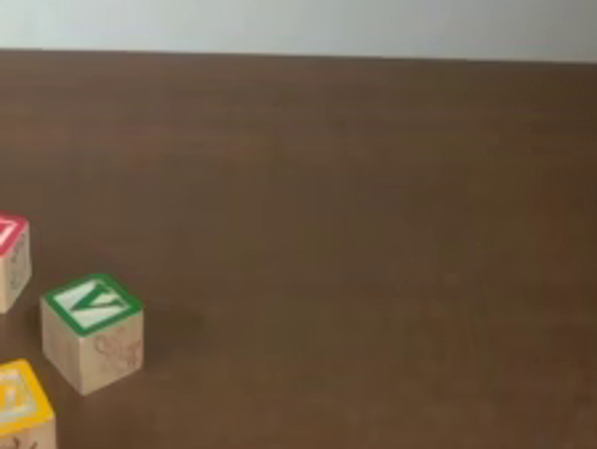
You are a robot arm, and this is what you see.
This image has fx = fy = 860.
Estimate how far pixel (386,378) lies from pixel (49,431) in the physical scene. (in centimetres) No need to be exact.
14 cm.

If I'm looking through this camera, how far away is pixel (22,192), in centimetres? No need to be exact.
44 cm.

Pixel (484,325) — depth, in centimetres? No need to be exact.
40 cm.

Let me know how far beyond pixel (49,431) pixel (99,192) sits along the viewing direction. (in centimetres) No need to be exact.
17 cm.

Which is at less depth: pixel (510,57) or pixel (386,378)?
Pixel (386,378).

